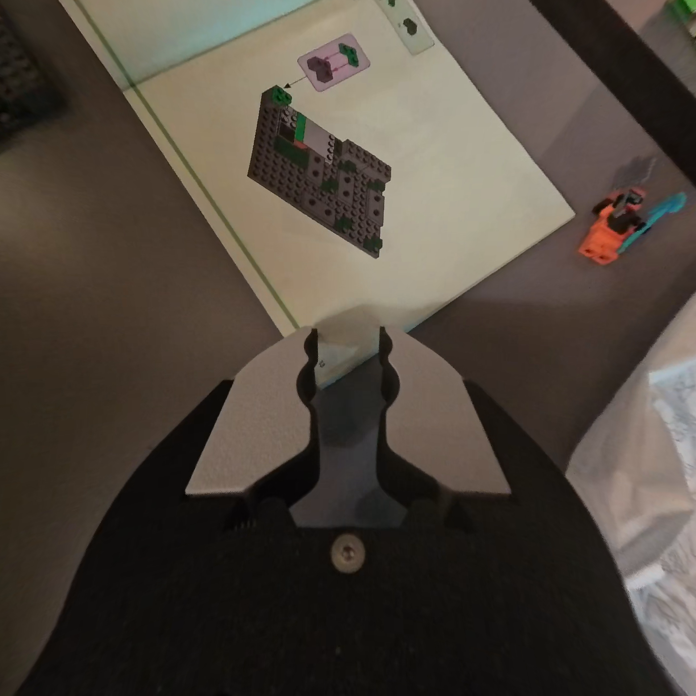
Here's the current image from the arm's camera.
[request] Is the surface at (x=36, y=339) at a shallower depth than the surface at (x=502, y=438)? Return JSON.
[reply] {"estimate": false}
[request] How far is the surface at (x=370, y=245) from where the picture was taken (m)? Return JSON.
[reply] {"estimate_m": 0.157}
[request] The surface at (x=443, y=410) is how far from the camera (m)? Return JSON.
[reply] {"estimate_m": 0.082}
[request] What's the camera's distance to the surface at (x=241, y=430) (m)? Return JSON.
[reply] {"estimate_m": 0.076}
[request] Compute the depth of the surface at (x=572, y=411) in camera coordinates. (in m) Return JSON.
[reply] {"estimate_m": 0.152}
